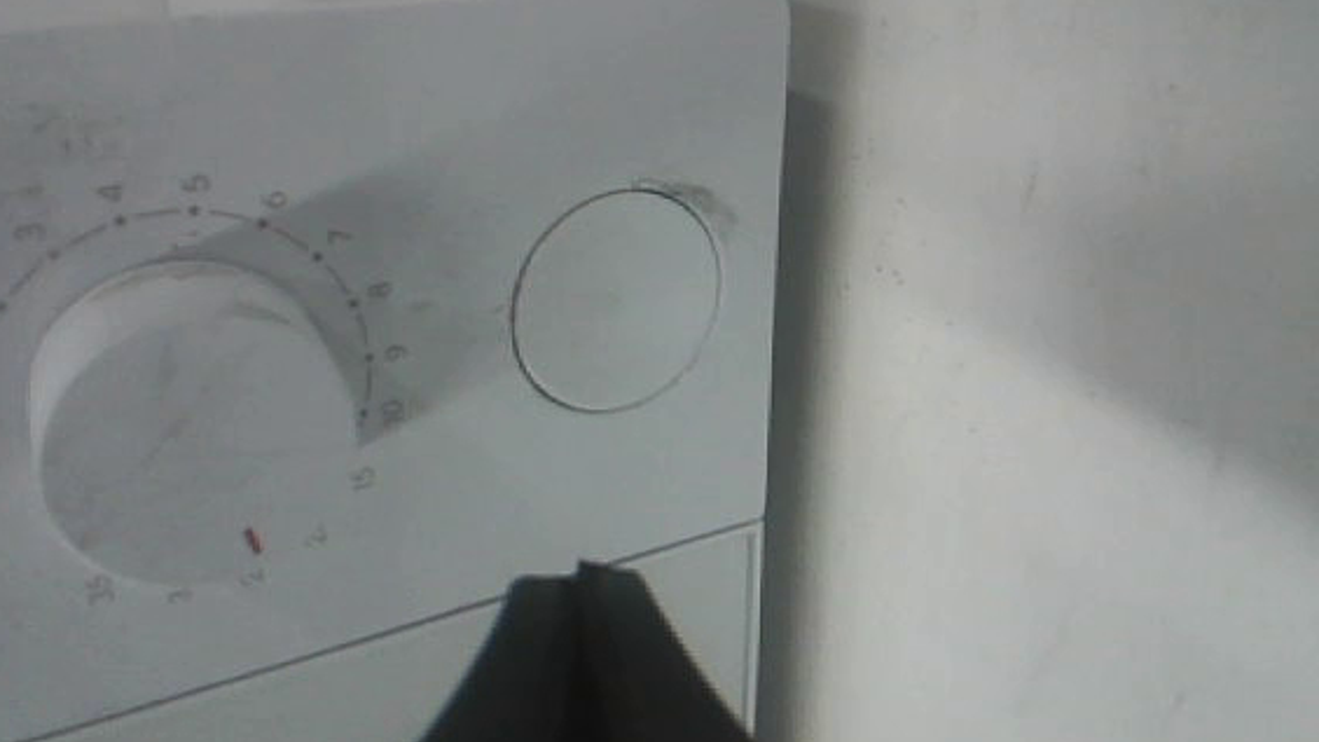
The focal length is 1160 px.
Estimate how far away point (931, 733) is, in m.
0.202
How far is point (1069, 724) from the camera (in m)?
0.171
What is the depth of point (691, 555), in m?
0.206
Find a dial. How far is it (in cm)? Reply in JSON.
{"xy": [188, 389], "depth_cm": 13.8}
